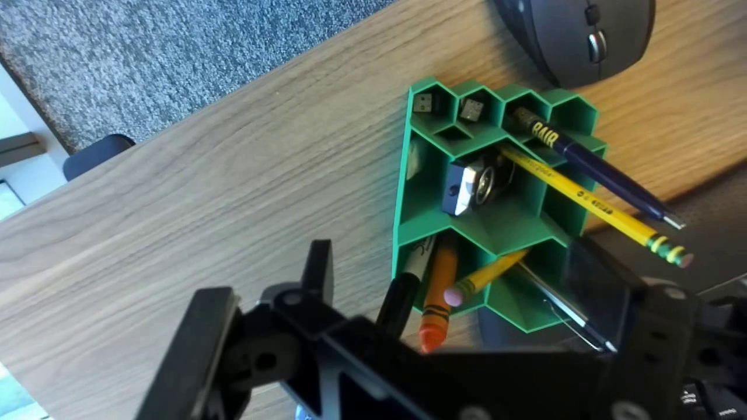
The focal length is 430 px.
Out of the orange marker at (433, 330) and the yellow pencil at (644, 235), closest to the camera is the yellow pencil.
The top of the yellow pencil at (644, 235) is 0.136 m above the work surface.
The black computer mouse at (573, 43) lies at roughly 0.230 m from the camera.
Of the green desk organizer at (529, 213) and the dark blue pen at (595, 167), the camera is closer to the dark blue pen.
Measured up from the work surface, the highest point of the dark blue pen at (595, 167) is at 0.115 m.
